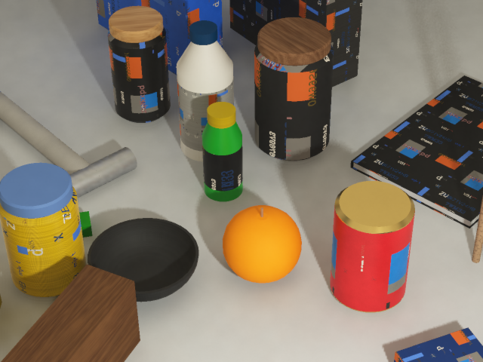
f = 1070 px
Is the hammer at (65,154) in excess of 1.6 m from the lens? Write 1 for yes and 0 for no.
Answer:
0
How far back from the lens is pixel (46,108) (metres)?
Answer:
approx. 1.3 m
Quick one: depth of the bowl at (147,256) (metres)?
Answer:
approx. 1.1 m
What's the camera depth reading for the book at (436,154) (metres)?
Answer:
approx. 1.2 m
